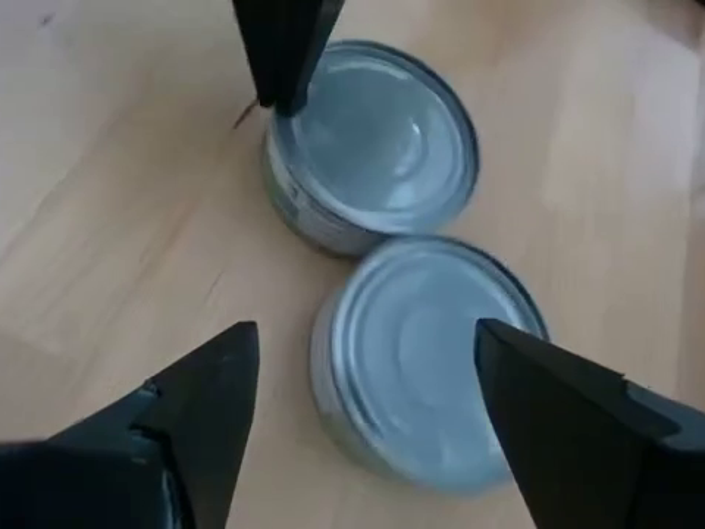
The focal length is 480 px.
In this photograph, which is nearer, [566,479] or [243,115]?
[566,479]

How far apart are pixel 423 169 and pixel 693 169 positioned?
0.701 ft

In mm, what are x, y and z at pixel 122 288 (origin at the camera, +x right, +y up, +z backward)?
(-81, -9, -162)

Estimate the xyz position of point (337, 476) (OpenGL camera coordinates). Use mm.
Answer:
(-6, -75, -168)

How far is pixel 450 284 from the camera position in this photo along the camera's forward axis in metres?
0.175

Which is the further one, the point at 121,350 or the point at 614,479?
the point at 121,350

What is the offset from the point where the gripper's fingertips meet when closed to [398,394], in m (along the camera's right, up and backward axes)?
(0.012, -0.024, -0.045)

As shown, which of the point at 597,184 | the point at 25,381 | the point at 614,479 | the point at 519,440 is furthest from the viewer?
the point at 597,184

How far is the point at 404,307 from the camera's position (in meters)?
0.166

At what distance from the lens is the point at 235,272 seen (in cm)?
17.9

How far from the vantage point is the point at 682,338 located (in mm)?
250

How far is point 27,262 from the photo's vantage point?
0.502ft

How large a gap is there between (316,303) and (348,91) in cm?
8.5

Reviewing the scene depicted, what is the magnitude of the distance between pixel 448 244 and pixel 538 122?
0.426ft

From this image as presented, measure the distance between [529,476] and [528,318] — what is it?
0.102m

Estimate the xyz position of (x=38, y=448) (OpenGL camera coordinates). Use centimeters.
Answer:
(-2.5, -1.5, -3.6)

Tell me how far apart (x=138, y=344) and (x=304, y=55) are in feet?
0.377

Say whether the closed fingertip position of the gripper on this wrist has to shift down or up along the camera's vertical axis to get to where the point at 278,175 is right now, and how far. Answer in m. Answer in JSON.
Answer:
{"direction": "up", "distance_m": 0.051}

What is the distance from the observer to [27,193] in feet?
0.525

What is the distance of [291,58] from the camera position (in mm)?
164

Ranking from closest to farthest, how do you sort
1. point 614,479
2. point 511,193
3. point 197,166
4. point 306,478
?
point 614,479, point 306,478, point 197,166, point 511,193

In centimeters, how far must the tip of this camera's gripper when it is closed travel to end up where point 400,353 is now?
5.3

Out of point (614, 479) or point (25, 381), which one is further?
point (25, 381)

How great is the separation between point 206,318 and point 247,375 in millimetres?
82

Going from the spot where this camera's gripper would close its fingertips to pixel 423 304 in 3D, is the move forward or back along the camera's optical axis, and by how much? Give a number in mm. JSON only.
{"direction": "forward", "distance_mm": 59}

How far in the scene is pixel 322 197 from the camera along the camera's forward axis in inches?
6.70

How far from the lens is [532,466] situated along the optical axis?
84 millimetres
